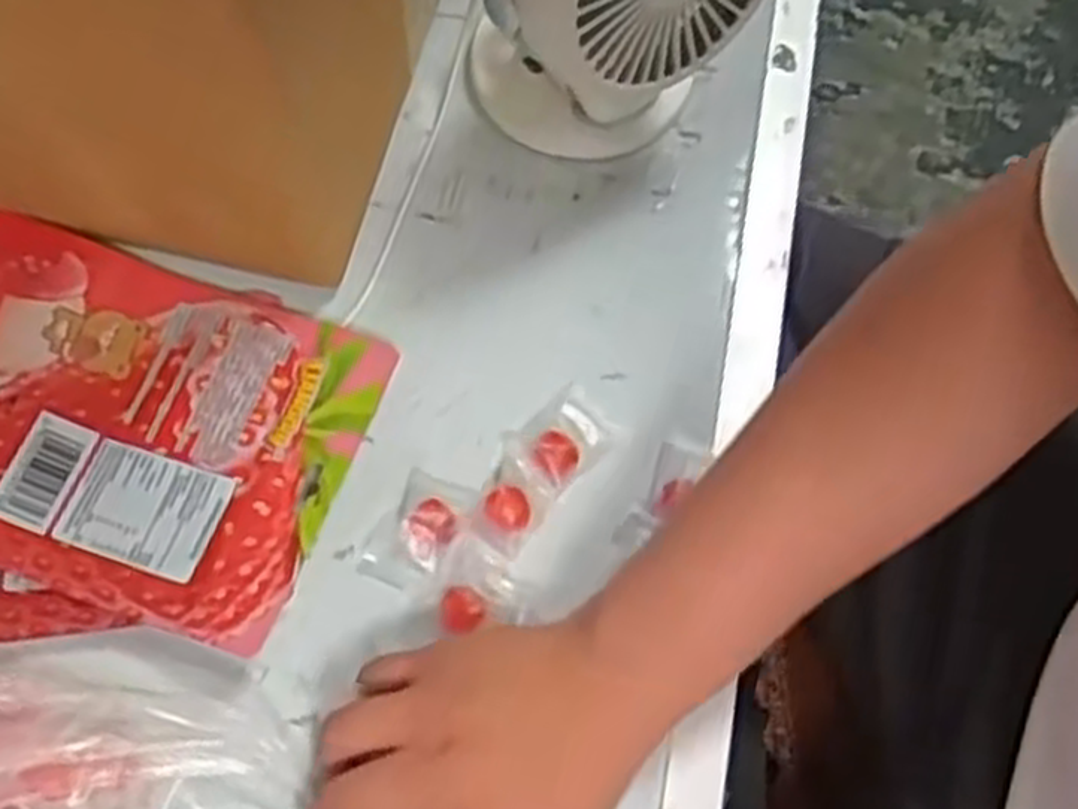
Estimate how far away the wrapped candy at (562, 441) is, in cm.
52.9
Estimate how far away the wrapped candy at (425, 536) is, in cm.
51.5
